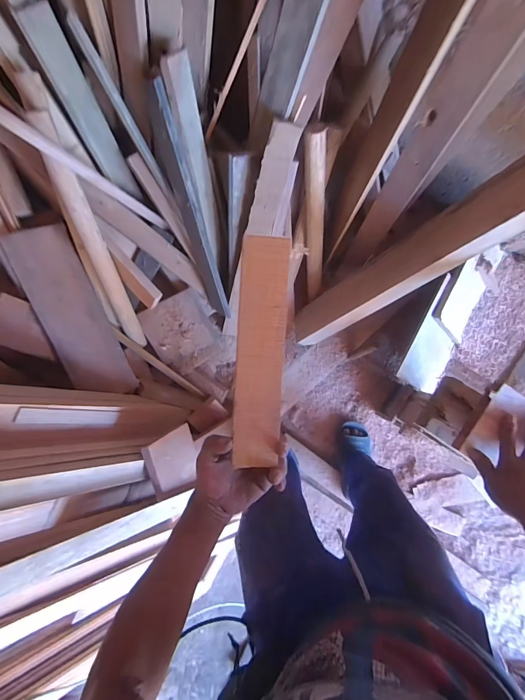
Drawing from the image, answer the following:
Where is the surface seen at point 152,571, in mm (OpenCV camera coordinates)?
(-132, 265, 417)

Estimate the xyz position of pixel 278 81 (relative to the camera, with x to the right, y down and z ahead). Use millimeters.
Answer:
(29, -496, 642)

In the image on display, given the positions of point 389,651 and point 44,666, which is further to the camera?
point 44,666

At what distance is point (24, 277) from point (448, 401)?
98.7 centimetres

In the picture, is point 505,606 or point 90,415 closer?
point 90,415

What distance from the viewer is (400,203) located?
776 millimetres

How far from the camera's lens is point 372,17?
68.3 cm

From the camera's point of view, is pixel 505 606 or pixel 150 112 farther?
pixel 505 606

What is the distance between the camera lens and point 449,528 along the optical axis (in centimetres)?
127.4

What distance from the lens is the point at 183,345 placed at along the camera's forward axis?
3.532ft

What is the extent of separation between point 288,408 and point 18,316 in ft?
2.815

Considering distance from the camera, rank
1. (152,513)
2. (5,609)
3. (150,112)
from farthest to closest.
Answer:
(152,513), (150,112), (5,609)

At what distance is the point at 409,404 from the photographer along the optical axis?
114.1 centimetres

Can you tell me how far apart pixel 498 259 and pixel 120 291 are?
3.740 feet

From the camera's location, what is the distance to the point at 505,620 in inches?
51.75

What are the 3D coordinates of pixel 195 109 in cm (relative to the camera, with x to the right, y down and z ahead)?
(-13.8, -49.3, 71.5)

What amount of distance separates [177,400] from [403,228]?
916mm

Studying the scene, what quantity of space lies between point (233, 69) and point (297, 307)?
675 millimetres

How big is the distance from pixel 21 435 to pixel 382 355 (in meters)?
1.076

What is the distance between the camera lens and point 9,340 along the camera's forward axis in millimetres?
840

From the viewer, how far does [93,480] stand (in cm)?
74.5

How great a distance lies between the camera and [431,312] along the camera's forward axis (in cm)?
97.5

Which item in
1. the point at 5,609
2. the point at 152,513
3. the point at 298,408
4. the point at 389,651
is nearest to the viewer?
the point at 389,651
